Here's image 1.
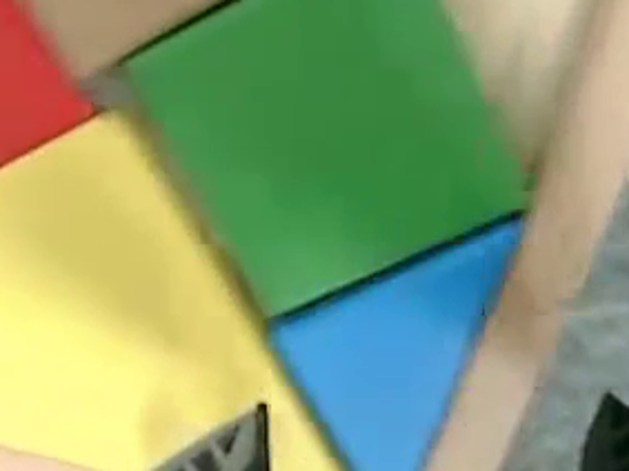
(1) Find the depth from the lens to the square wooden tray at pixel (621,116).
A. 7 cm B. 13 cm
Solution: B
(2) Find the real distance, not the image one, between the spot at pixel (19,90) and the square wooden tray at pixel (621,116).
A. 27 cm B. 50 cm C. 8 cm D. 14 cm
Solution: C
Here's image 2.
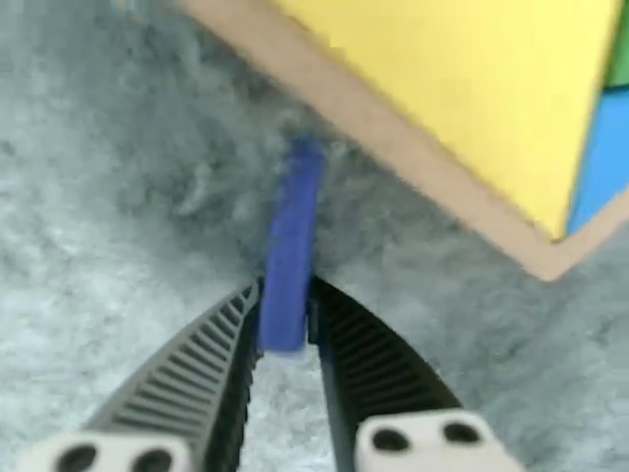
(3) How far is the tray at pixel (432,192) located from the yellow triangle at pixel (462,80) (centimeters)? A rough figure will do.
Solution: 3 cm
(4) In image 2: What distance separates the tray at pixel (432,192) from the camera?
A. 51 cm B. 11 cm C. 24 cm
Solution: B
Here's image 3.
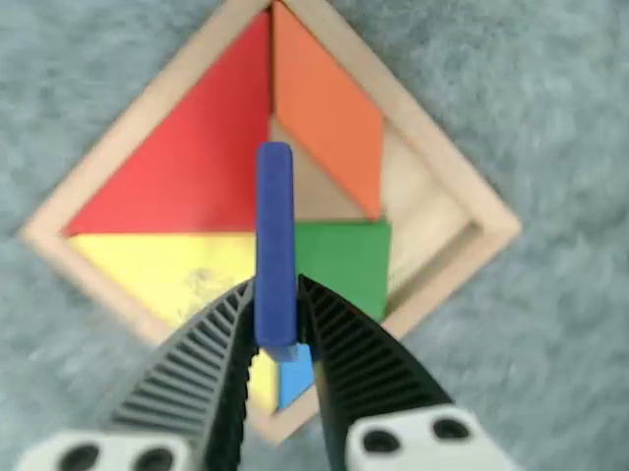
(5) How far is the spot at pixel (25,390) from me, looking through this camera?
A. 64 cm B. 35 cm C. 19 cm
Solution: C
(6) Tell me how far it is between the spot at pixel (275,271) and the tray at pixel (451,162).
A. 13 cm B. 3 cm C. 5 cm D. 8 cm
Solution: D
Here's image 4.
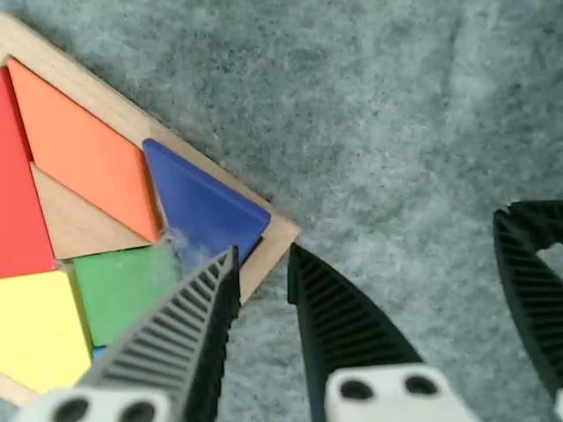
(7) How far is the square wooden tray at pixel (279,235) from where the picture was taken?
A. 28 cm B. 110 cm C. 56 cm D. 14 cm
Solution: D
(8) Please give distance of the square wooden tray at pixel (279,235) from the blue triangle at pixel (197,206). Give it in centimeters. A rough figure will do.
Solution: 3 cm
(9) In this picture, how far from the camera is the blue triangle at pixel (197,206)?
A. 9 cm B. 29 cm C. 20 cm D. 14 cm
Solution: D
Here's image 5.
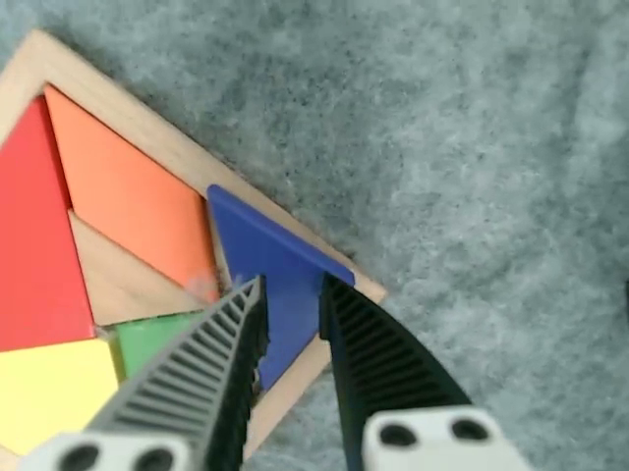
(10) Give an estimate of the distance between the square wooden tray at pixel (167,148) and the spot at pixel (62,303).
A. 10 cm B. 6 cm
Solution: B
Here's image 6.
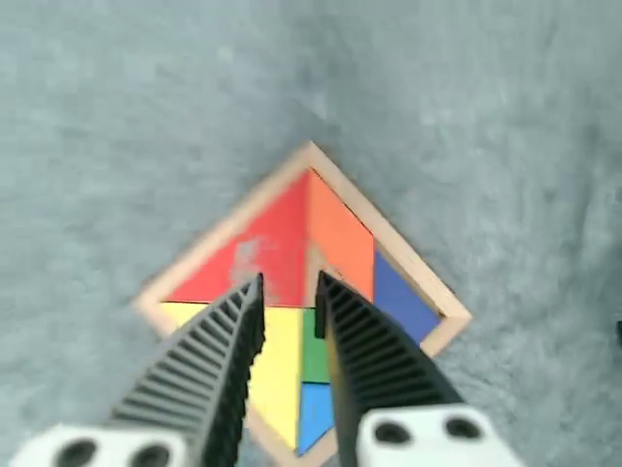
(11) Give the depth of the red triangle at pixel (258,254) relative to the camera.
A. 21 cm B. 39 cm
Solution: A
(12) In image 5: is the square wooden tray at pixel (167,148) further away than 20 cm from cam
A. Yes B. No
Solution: B
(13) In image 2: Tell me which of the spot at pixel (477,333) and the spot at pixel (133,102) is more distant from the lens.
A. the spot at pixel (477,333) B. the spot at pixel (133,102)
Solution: A
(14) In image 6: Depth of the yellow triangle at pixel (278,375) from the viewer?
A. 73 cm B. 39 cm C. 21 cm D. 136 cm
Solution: C
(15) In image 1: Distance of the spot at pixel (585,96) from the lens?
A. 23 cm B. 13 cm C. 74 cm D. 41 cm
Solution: B
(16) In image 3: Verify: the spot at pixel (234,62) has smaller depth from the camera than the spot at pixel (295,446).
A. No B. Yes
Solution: B
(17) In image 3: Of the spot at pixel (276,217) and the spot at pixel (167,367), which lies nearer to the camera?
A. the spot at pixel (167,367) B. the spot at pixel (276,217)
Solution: A
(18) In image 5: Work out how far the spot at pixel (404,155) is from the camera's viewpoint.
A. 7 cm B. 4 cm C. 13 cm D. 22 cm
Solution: C
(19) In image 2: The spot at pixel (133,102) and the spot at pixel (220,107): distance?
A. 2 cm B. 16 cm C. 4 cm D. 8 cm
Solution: A
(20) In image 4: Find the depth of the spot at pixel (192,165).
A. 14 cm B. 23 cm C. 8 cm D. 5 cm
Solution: A
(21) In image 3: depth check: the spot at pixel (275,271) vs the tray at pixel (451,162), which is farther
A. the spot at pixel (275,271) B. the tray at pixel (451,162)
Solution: B
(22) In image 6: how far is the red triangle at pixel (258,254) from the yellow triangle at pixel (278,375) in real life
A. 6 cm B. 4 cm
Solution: A
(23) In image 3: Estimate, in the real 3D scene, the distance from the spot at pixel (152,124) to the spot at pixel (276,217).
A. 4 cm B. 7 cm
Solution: B
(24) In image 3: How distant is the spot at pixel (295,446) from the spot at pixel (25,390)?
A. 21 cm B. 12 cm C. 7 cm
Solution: B
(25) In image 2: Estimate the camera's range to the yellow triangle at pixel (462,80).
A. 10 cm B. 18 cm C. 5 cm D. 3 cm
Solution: A
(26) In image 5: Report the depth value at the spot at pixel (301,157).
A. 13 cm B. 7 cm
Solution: A
